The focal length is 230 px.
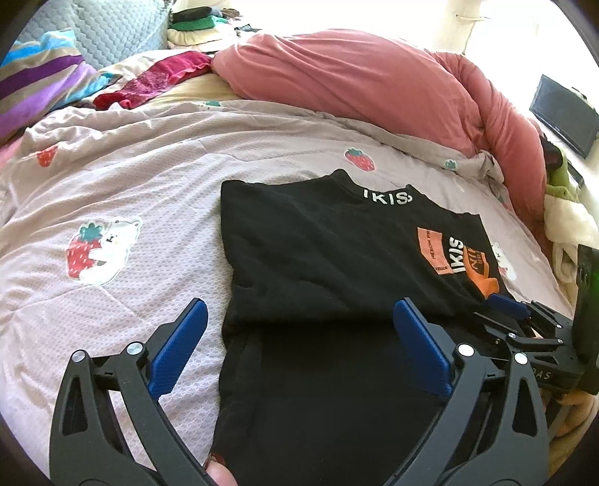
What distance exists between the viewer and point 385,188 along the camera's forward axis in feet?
1.134

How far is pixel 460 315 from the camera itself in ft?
0.630

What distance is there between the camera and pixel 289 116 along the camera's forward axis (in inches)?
17.79

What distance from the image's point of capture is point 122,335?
12.1 cm

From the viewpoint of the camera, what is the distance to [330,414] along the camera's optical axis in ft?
0.366

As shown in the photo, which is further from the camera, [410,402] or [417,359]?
[410,402]

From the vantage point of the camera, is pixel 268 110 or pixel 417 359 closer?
pixel 417 359

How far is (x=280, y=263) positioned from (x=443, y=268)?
0.189 meters

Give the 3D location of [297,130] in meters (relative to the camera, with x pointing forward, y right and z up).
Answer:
(0.398, -0.004, 0.202)

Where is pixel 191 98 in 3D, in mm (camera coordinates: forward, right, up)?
(460, -272, 355)

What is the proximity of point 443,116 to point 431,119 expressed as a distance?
3.9 centimetres

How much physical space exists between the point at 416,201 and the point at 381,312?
0.758ft

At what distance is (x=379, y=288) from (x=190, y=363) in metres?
0.155

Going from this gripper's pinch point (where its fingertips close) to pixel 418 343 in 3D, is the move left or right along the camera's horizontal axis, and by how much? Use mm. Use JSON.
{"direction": "right", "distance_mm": 51}

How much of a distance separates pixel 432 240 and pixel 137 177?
0.389m

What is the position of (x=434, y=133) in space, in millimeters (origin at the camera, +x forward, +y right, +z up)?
(443, 325, 254)

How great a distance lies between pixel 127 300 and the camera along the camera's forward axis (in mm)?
143

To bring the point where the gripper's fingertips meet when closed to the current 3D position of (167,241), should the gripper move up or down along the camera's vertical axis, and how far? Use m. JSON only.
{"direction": "up", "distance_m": 0.032}

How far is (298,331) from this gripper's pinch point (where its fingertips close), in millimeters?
40

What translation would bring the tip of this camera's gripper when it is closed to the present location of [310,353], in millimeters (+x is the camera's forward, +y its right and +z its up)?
(16, 8, -45)

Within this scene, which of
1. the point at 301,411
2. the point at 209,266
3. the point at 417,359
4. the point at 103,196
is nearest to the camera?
the point at 417,359

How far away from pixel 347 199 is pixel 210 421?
0.273 meters

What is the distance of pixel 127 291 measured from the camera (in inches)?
5.83

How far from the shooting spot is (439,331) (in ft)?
0.255

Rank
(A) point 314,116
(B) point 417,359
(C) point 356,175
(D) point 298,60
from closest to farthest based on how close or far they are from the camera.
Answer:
(B) point 417,359 < (C) point 356,175 < (D) point 298,60 < (A) point 314,116

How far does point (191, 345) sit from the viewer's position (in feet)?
0.304

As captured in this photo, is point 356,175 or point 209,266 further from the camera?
point 356,175
